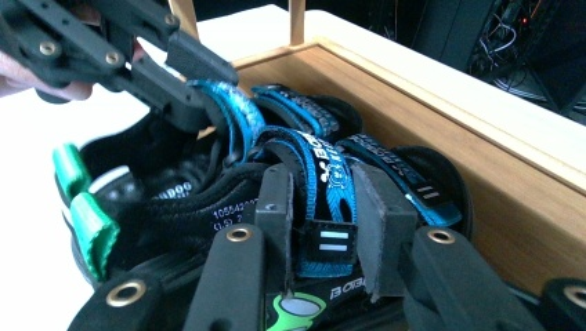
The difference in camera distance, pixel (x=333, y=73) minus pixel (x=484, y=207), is 132 millimetres.
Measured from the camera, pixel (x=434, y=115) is 288 millimetres away.
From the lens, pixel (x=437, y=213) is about 124 millimetres away.
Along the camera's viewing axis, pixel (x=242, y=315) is 47 millimetres out.
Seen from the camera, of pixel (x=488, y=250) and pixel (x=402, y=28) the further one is pixel (x=402, y=28).
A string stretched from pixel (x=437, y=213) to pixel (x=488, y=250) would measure 95 millimetres.
